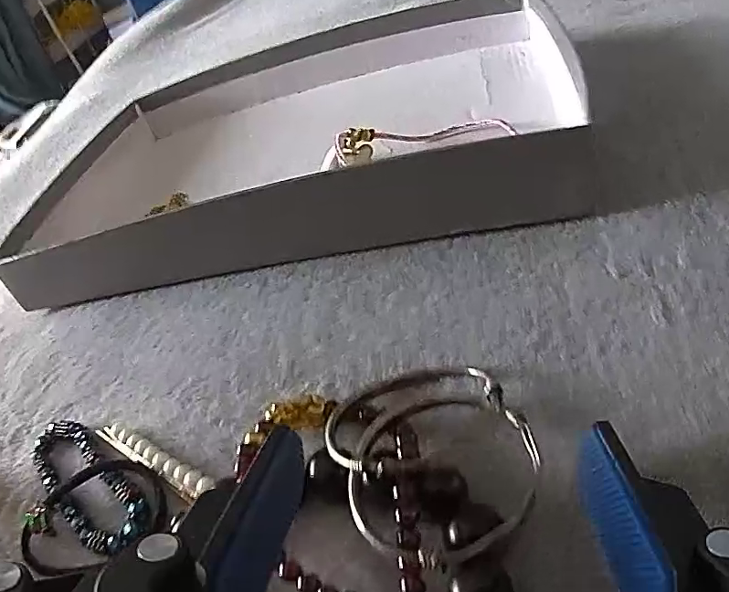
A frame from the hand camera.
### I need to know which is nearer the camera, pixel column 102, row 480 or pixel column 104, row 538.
pixel column 104, row 538

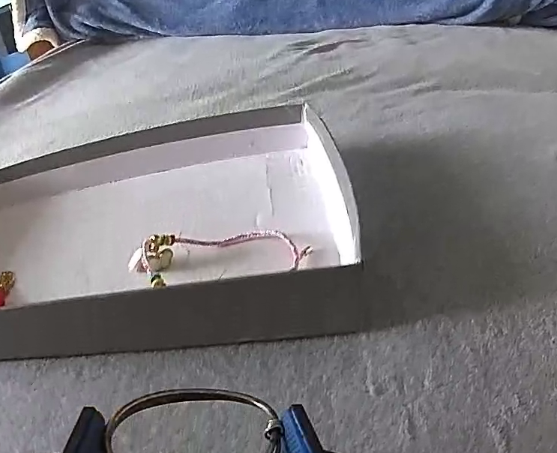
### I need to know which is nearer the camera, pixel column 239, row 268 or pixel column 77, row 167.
pixel column 239, row 268

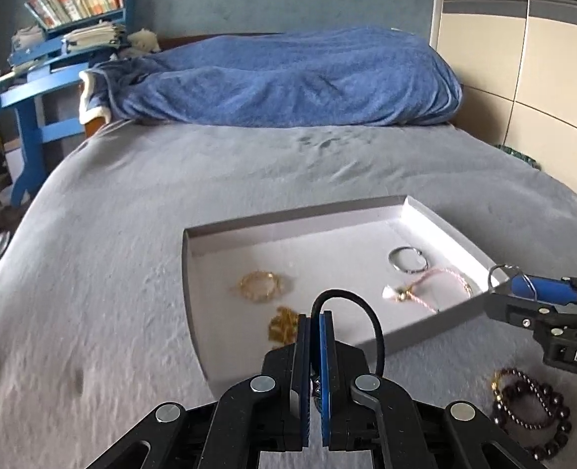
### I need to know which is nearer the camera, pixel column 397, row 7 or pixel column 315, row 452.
pixel column 315, row 452

